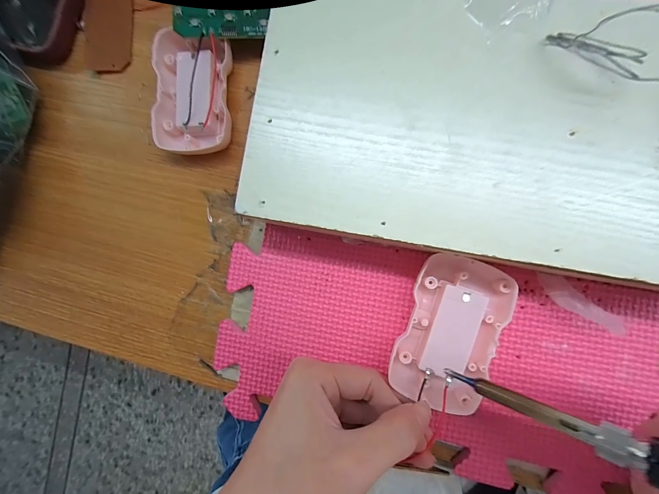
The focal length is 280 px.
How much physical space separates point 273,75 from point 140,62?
0.150m

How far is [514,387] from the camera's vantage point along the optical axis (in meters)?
0.176

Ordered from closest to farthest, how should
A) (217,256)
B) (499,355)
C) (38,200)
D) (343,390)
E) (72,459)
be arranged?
(343,390), (499,355), (217,256), (38,200), (72,459)

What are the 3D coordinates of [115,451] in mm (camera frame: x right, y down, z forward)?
(-759, 726, 1004)

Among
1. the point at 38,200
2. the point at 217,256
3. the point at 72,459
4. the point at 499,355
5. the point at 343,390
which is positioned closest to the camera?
the point at 343,390

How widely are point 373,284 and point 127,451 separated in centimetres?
130.8

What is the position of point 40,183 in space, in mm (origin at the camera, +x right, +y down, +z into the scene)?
(-237, -52, 233)

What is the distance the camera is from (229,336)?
197mm

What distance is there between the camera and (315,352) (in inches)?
7.50

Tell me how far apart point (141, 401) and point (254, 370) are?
3.711 feet

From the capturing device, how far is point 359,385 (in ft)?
0.508

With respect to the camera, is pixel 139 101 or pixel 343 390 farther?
pixel 139 101

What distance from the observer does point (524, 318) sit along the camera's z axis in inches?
6.95

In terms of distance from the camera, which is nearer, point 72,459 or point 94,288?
point 94,288

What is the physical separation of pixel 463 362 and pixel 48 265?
316mm

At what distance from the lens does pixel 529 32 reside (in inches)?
5.39

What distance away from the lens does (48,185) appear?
0.762ft

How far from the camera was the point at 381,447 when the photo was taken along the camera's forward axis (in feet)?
0.416

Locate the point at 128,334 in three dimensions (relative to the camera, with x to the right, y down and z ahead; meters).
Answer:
(-0.154, 0.067, 0.217)

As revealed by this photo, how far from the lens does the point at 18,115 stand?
214 mm

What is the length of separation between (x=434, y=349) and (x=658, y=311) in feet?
0.446

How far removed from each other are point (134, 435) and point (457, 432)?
1.256 metres

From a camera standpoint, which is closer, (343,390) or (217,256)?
(343,390)
